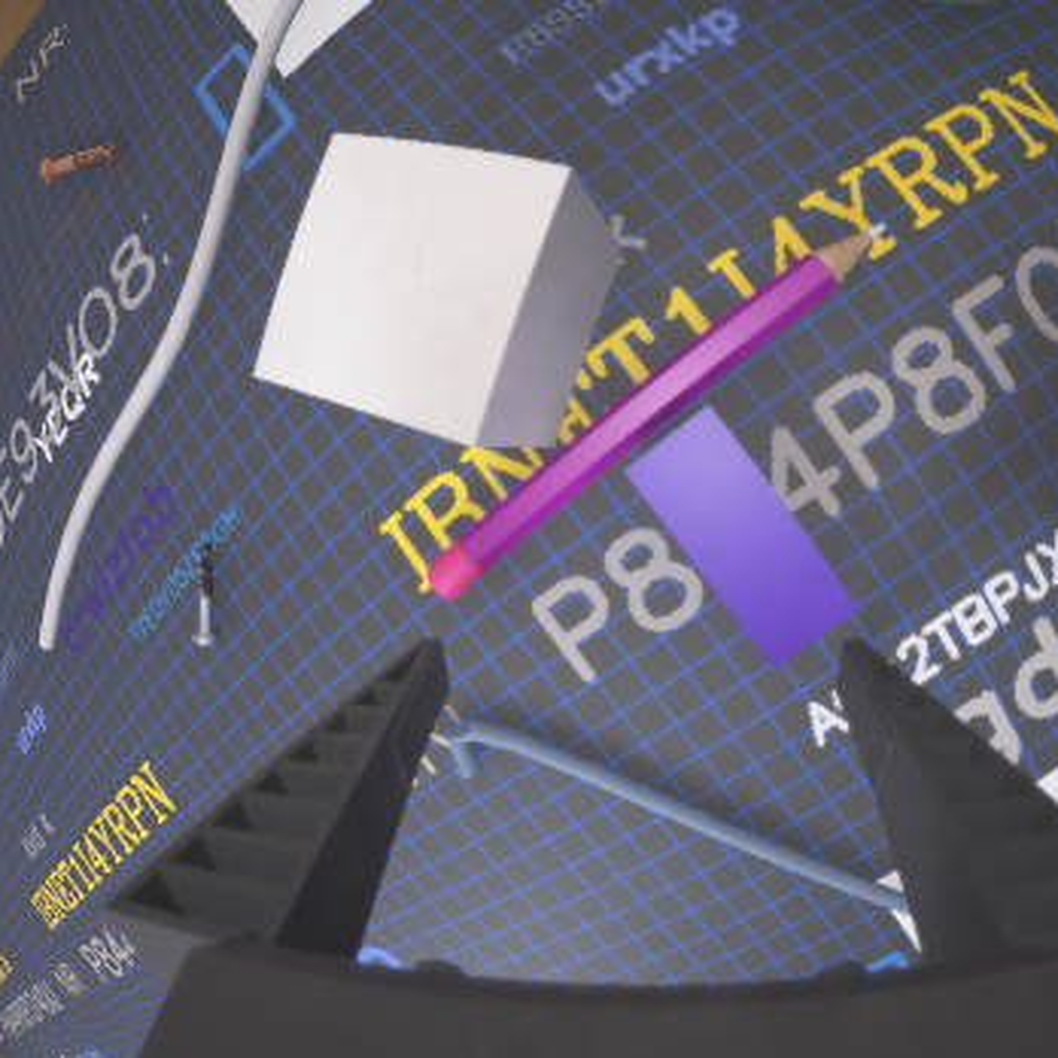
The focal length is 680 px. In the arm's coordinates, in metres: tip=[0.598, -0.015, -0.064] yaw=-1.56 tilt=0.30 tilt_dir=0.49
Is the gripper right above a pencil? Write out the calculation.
Pencil: at (646, 411)
Going straight down, the gripper lands at: (651, 648)
Offset right in the picture ~ 0.000 m
Offset up in the picture ~ 0.049 m
Picture right, in the arm's axes = (cos(yaw), sin(yaw)) = (cos(-1.56), sin(-1.56)) = (0.011, -1.000)
Picture up, in the arm's axes = (-sin(yaw), cos(yaw)) = (1.000, 0.011)
Move = offset right * picture right + offset up * picture up = 0.000 * (0.011, -1.000) + 0.049 * (1.000, 0.011) = (0.049, 0.001) m
New position = tip + move = (0.598, -0.015) + (0.049, 0.001) = (0.647, -0.014) m
Length of the move = sqrt(0.049**2 + 0.001**2) = 0.049 m
Lined up (within 0.02 m)? 0.049 >= 0.02, so no
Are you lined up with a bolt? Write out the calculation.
Bolt: at (208, 597)
Going straight down, the gripper lands at: (651, 648)
Offset right in the picture ~ -0.118 m
Offset up in the picture ~ 0.007 m
Picture right, in the arm's axes = (cos(yaw), sin(yaw)) = (cos(-1.56), sin(-1.56)) = (0.011, -1.000)
Picture up, in the arm's axes = (-sin(yaw), cos(yaw)) = (1.000, 0.011)
Move = offset right * picture right + offset up * picture up = -0.118 * (0.011, -1.000) + 0.007 * (1.000, 0.011) = (0.006, 0.118) m
New position = tip + move = (0.598, -0.015) + (0.006, 0.118) = (0.604, 0.103) m
Length of the move = sqrt(0.006**2 + 0.118**2) = 0.118 m
Lined up (within 0.02 m)? 0.118 >= 0.02, so no
